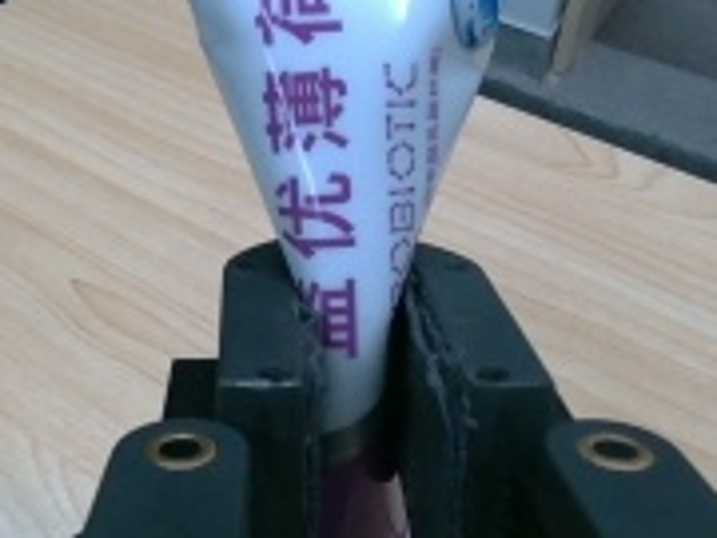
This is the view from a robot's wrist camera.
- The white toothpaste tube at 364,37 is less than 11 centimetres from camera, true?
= Yes
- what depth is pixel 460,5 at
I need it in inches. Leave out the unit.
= 3.2
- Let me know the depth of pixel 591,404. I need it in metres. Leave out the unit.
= 0.281
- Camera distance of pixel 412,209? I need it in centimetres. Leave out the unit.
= 8.7
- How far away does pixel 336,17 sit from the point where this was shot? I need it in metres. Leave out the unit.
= 0.078
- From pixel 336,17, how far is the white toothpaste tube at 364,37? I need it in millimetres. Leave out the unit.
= 3
